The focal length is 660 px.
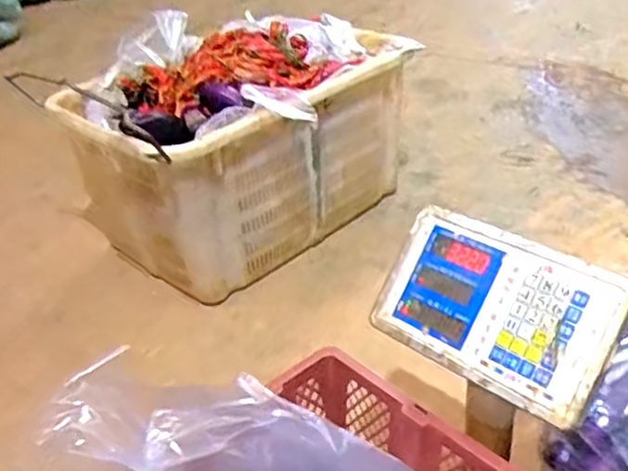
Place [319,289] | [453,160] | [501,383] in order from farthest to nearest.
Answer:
[453,160]
[319,289]
[501,383]

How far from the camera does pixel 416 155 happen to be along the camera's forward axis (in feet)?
5.19

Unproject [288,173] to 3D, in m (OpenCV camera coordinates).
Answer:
(-0.048, -0.113, 1.209)

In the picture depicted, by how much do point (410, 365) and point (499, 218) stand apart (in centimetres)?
52.8

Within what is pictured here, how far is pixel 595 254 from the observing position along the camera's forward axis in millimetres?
1200

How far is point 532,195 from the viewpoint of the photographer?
4.813ft

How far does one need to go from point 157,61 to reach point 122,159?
31.4cm

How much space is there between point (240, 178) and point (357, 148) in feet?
1.01

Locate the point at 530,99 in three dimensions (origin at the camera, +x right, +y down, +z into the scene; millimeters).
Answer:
(603, -379, 1836)

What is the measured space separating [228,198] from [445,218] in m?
0.52

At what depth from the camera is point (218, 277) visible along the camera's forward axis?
119.3cm

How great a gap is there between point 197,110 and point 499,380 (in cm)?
81.6

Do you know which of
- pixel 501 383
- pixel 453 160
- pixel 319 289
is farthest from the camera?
pixel 453 160

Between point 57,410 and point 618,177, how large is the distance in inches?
54.21

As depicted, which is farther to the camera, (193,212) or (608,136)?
(608,136)

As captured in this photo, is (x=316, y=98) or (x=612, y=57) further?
(x=612, y=57)

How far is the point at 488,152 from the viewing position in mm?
1608

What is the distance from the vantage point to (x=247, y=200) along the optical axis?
1160 mm

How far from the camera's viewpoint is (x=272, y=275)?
1255mm

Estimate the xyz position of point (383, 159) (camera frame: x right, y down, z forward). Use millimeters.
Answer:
(149, -164, 1406)

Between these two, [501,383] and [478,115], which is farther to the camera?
[478,115]

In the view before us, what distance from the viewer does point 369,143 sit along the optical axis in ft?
4.46

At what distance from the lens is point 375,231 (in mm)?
1378
